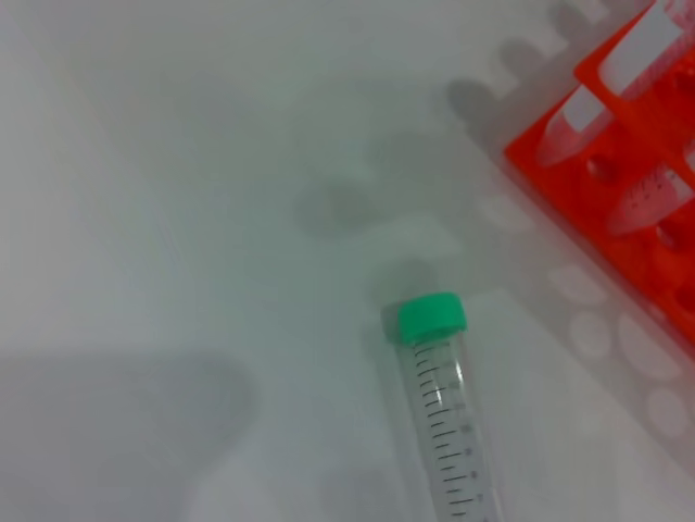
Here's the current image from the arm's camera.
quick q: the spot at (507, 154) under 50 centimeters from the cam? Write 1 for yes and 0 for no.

1

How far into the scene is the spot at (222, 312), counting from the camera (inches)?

about 7.6 inches

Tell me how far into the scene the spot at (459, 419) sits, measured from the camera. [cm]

about 18.8 centimeters

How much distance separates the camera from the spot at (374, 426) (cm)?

about 19.4 centimeters

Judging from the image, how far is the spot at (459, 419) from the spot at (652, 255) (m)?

about 0.103 meters

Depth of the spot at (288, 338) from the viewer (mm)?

about 197 millimeters

